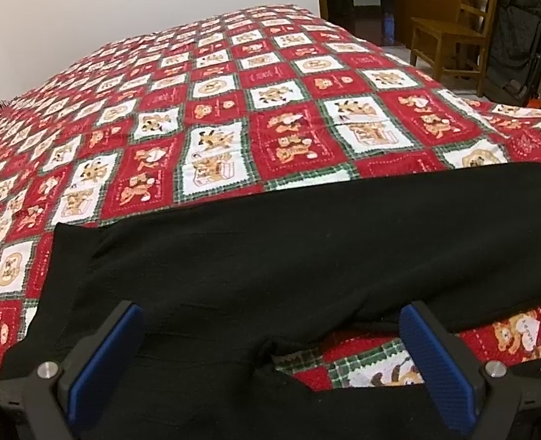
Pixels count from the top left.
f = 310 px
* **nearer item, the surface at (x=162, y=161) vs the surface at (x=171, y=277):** the surface at (x=171, y=277)
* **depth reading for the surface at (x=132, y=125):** 17.9 inches
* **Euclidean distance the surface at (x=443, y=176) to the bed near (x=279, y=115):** 9.1 inches
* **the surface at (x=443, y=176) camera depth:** 10.6 inches
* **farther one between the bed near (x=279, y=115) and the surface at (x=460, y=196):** the bed near (x=279, y=115)
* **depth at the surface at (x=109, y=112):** 20.3 inches
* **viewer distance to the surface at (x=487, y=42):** 49.0 inches
